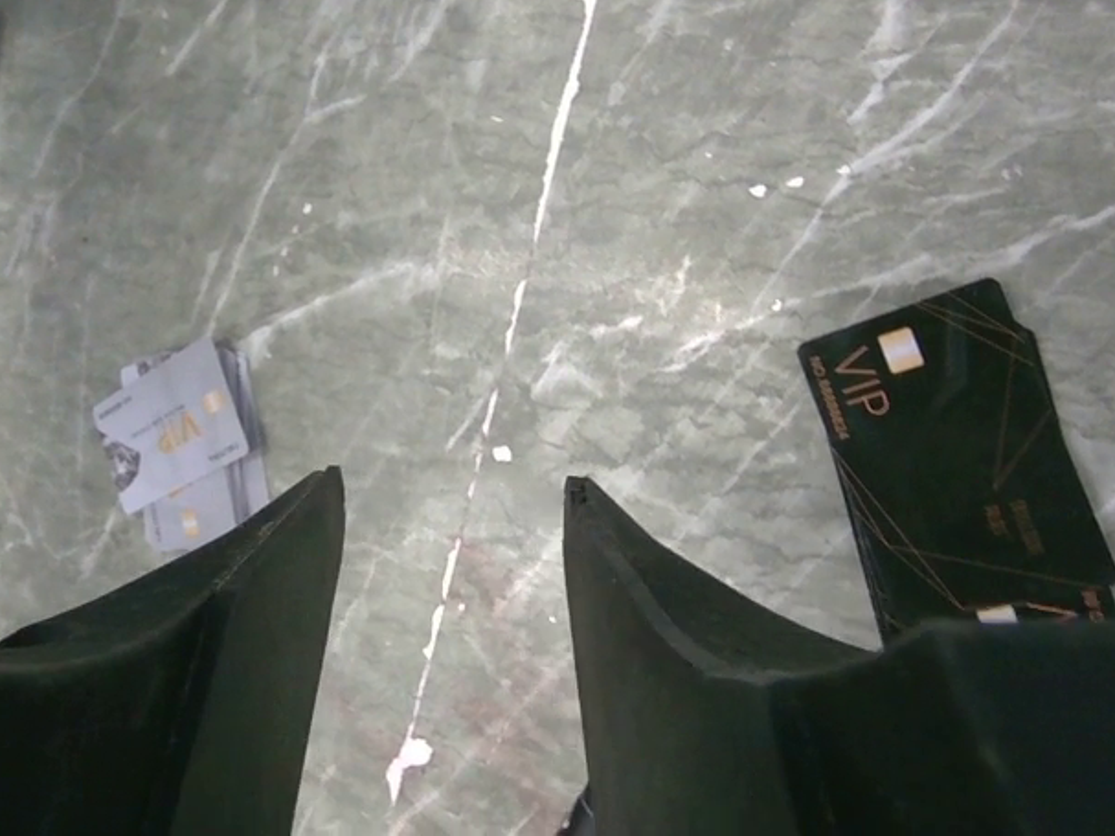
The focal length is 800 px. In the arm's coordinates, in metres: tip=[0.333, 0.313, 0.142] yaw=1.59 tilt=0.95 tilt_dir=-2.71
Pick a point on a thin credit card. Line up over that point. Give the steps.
Thin credit card: at (965, 497)
Where the gripper would land: (654, 438)
Error right in the image: about 0.089 m
Error up in the image: about -0.013 m
Image right, in the arm's axes = (cos(yaw), sin(yaw)) = (cos(1.59), sin(1.59)) = (-0.019, 1.000)
Image up, in the arm's axes = (-sin(yaw), cos(yaw)) = (-1.000, -0.019)
Move = error right * image right + error up * image up = 0.089 * (-0.019, 1.000) + (-0.013) * (-1.000, -0.019) = (0.011, 0.089) m
Target = tip + move = (0.333, 0.313) + (0.011, 0.089) = (0.344, 0.402) m
Distance to move = sqrt(0.011^2 + 0.089^2) = 0.090 m
Lined up before moving (within 0.02 m)? 0.090 >= 0.02, so no
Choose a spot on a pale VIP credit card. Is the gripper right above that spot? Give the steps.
Pale VIP credit card: at (169, 423)
Where the gripper would land: (654, 438)
Error right in the image: about -0.213 m
Error up in the image: about -0.002 m
Image right, in the arm's axes = (cos(yaw), sin(yaw)) = (cos(1.59), sin(1.59)) = (-0.019, 1.000)
Image up, in the arm's axes = (-sin(yaw), cos(yaw)) = (-1.000, -0.019)
Move = error right * image right + error up * image up = -0.213 * (-0.019, 1.000) + (-0.002) * (-1.000, -0.019) = (0.006, -0.213) m
Target = tip + move = (0.333, 0.313) + (0.006, -0.213) = (0.339, 0.100) m
Distance to move = sqrt(0.006^2 + (-0.213)^2) = 0.213 m
Lined up (within 0.02 m)? 0.213 >= 0.02, so no
